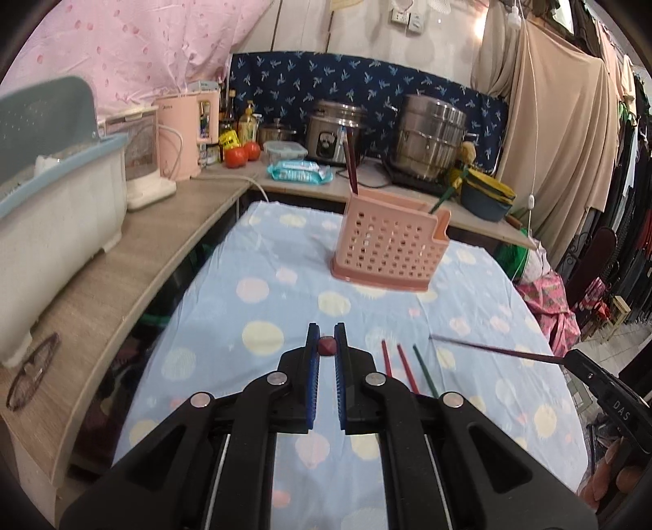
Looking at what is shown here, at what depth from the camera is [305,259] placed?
43.9cm

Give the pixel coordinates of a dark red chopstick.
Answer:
[326, 347]

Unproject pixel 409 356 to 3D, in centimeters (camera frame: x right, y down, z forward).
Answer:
(11.2, 12.5, 31.0)

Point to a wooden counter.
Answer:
[102, 285]

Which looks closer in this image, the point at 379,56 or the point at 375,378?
the point at 375,378

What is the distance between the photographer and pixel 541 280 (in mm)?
803

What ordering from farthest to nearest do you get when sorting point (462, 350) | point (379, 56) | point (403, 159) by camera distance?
point (379, 56) → point (403, 159) → point (462, 350)

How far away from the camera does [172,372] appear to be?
0.229 m

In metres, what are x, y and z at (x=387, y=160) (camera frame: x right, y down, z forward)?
(0.254, -0.433, 0.958)

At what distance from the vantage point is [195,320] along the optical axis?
11.55 inches

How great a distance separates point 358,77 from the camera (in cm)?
92.2

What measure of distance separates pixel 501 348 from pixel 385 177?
793 mm

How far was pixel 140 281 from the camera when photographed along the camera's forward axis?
0.269 metres

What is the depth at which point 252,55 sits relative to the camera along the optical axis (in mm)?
862

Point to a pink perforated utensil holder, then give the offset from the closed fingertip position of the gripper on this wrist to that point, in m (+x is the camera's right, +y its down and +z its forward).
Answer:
[390,253], offset (0.101, -0.052, 0.256)

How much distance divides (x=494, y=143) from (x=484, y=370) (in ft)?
3.845

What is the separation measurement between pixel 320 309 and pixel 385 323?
98 mm

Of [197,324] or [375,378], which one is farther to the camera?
[197,324]

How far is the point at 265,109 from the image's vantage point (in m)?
1.063

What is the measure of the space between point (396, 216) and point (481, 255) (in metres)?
0.436
